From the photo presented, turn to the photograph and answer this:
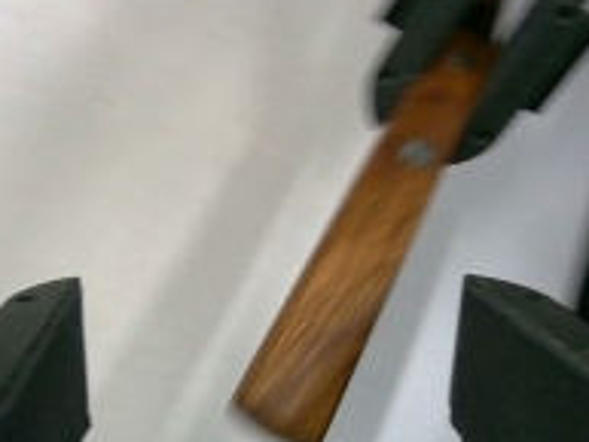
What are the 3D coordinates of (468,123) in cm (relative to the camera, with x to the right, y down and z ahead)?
(3.6, -2.0, 14.5)

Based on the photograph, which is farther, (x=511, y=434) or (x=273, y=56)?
(x=273, y=56)

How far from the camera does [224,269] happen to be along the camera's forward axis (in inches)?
7.13

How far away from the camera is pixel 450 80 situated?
0.477 ft

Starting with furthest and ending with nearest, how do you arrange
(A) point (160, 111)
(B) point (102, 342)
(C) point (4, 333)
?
1. (A) point (160, 111)
2. (B) point (102, 342)
3. (C) point (4, 333)

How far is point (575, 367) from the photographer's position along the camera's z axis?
0.08 m

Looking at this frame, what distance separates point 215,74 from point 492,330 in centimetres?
13.9

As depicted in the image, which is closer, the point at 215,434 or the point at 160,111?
the point at 215,434

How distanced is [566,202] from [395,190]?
9.7 cm

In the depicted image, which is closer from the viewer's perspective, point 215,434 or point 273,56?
point 215,434

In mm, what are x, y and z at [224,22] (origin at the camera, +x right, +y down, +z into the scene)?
(-23, -63, 215)

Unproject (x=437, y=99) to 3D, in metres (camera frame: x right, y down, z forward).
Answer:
(0.029, -0.025, 0.143)

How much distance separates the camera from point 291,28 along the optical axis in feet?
0.71

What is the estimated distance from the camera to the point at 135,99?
19.8 centimetres

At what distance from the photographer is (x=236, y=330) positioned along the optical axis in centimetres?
17.5

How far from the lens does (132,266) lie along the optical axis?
0.18 metres

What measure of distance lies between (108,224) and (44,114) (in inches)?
1.59

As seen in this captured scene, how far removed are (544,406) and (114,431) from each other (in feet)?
0.37

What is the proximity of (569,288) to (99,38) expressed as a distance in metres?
0.16

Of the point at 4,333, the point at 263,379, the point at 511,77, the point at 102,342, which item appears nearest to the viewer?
the point at 4,333

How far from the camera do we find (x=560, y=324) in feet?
0.28

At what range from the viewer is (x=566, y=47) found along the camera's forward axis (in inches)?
5.59

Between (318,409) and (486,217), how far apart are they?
0.348 feet
